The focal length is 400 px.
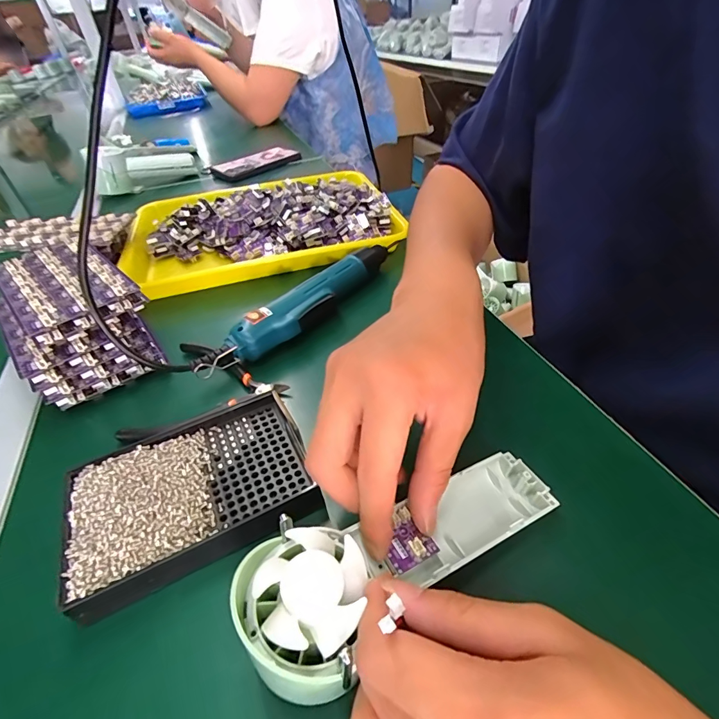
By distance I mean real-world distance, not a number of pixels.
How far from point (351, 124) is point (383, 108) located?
0.368 feet

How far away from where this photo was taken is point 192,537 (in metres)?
0.22

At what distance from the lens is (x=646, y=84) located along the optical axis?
215 mm

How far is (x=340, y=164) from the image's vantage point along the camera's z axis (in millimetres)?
1075

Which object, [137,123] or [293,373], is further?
[137,123]

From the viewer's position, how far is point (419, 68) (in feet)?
4.66

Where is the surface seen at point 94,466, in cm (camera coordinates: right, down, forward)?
(-16.7, 6.7, 24.8)

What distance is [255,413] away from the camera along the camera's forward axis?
0.29 meters

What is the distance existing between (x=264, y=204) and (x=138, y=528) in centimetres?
39.1

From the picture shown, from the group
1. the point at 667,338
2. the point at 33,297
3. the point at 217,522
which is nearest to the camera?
the point at 217,522

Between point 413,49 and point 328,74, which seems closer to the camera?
point 328,74

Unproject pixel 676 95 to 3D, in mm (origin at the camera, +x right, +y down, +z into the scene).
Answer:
(165, -137, 206)

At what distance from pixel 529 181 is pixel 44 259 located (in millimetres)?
425

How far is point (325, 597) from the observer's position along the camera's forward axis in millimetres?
164

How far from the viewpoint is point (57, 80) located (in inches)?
75.08

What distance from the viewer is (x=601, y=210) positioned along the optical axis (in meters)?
0.27

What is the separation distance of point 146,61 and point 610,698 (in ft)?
5.87

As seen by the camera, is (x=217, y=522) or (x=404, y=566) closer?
(x=404, y=566)

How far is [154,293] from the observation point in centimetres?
41.5

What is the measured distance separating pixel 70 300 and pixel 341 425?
0.26 metres

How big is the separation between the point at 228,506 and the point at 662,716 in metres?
0.21

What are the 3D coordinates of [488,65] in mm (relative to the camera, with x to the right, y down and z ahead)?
(448, -1017, 1369)

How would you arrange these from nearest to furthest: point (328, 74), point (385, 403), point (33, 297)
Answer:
1. point (385, 403)
2. point (33, 297)
3. point (328, 74)
